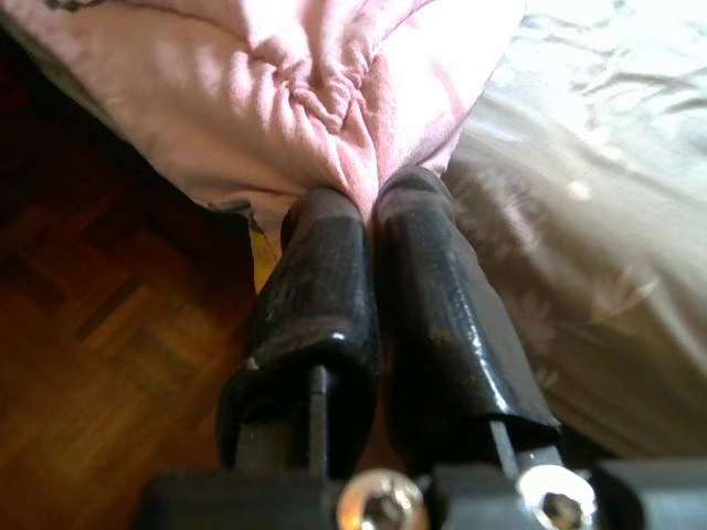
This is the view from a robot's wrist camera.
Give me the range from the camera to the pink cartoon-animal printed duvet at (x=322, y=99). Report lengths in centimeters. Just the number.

9.5

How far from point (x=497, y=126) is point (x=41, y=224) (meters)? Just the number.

0.827

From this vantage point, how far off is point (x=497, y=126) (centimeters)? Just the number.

43.2

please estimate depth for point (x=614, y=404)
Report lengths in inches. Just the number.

18.3

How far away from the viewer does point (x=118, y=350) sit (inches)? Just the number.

29.8

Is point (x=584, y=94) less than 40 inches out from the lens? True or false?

True.

